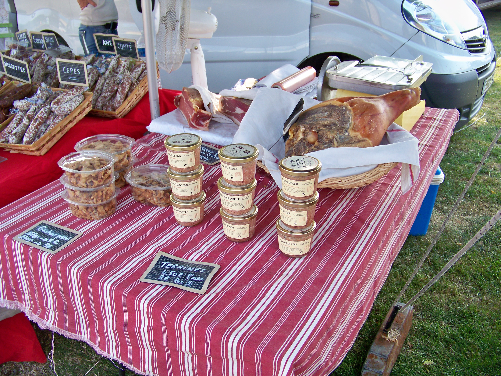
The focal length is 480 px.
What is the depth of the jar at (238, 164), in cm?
103.2
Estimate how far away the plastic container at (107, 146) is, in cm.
135.4
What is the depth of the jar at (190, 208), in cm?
116.4
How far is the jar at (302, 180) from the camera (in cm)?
97.5
